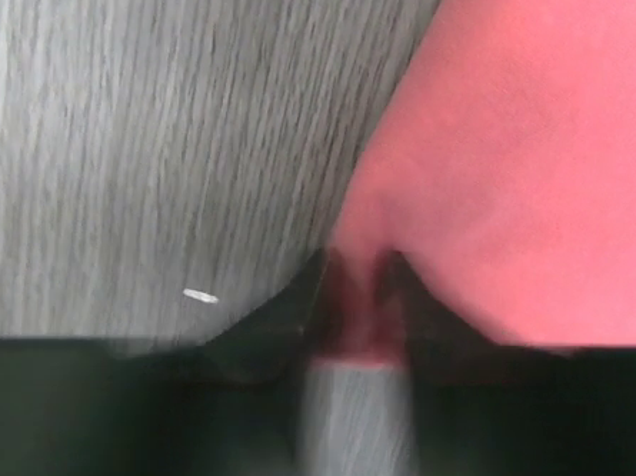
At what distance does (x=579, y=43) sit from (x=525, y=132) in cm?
2.6

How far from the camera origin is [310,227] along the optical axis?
15.2 centimetres

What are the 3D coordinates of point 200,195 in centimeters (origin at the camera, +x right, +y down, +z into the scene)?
(-2.9, -1.1, 14.2)

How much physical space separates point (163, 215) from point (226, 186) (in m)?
0.02

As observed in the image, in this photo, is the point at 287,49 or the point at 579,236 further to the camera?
the point at 579,236

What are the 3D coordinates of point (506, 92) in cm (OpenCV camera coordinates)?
(4.9, -3.8, 13.9)

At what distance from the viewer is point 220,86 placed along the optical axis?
0.13 meters

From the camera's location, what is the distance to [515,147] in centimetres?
14.5

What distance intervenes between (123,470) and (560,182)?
5.66 inches

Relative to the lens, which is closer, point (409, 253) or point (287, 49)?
point (287, 49)

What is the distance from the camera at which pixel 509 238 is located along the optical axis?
15.4 centimetres

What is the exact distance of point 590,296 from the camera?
0.17 metres

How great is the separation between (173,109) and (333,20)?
0.142 feet

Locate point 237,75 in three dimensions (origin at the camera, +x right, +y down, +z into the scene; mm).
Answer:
(-19, -39, 132)

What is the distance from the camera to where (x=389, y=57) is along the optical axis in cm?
13.8

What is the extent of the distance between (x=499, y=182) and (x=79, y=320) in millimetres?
115

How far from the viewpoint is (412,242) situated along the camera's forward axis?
6.01 inches

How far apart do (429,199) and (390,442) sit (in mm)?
87

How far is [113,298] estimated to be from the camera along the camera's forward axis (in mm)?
148

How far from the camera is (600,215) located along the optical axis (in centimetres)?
15.5
